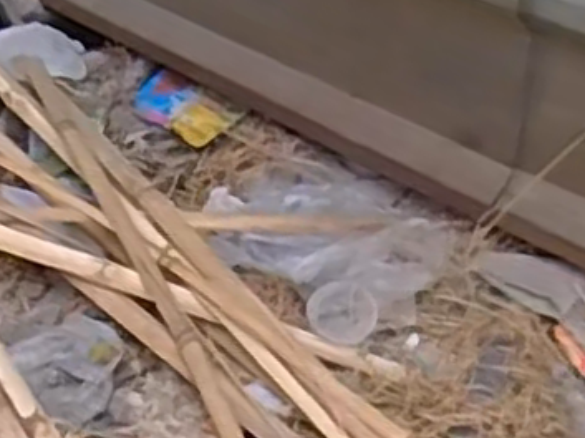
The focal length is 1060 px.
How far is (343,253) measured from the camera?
109.9 cm

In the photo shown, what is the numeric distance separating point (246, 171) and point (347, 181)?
121 mm

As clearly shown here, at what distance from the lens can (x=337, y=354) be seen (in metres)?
1.045

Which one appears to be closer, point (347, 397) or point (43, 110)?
point (347, 397)

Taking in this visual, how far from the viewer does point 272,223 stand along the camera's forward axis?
119.1 cm

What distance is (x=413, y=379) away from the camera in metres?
1.028

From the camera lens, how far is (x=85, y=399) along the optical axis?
1.033 metres

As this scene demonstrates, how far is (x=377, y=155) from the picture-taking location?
123.0 centimetres

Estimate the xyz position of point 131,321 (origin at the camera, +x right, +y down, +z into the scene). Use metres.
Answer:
(-0.167, 0.106, 1.089)

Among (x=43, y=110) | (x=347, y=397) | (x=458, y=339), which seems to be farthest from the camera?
(x=43, y=110)

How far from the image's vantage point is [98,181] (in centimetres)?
116.4

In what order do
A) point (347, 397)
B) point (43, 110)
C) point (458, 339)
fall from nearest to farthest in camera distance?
point (347, 397) < point (458, 339) < point (43, 110)

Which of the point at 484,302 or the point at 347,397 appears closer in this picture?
the point at 347,397

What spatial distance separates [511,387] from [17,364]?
0.489 metres

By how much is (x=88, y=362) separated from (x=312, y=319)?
0.759ft

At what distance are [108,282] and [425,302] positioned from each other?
1.086 ft

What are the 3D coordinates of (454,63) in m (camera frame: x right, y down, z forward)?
(0.163, -0.156, 1.086)

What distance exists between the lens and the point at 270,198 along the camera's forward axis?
3.983 ft

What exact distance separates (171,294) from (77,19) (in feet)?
1.760

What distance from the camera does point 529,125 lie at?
108.5 centimetres

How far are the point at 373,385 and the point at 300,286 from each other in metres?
0.133

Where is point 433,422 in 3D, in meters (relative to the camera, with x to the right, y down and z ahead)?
(0.132, 0.192, 1.014)
